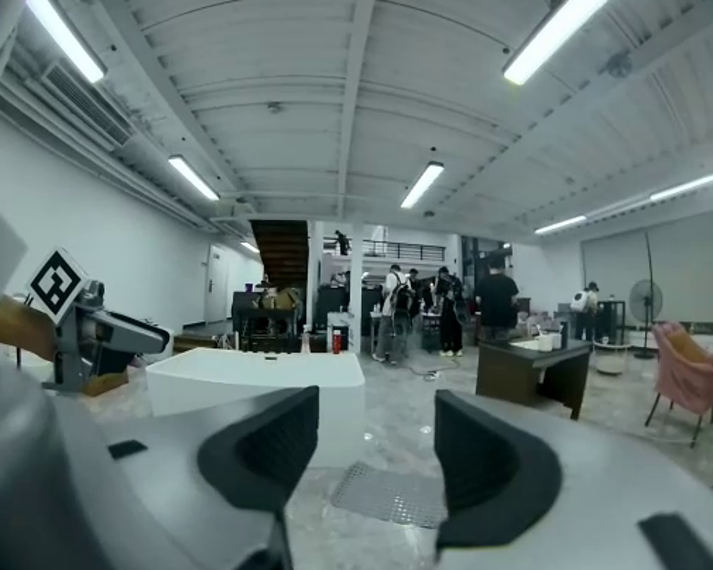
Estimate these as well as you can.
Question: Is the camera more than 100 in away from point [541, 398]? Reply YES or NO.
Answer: NO

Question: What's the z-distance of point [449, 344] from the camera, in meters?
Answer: 3.686

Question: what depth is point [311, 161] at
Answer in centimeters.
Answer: 268.5

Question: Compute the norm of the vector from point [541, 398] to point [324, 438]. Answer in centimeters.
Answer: 176.0

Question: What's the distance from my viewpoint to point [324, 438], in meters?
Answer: 1.110

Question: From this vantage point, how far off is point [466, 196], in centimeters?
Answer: 295.0

